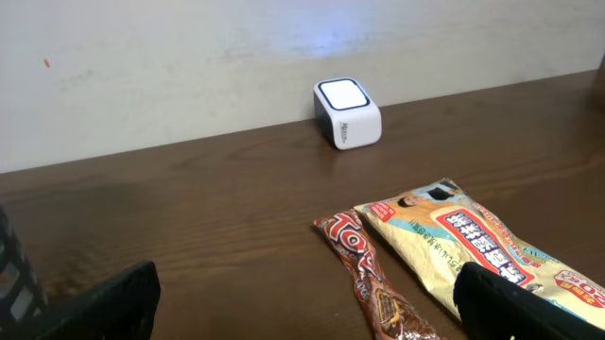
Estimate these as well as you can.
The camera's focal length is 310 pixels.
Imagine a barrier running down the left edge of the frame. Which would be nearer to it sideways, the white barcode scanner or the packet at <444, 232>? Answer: the white barcode scanner
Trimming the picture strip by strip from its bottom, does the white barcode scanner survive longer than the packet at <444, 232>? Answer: yes
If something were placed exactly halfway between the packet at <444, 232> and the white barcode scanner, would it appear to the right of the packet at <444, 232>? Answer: no
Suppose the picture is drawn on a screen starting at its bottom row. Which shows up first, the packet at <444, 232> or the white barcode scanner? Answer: the packet
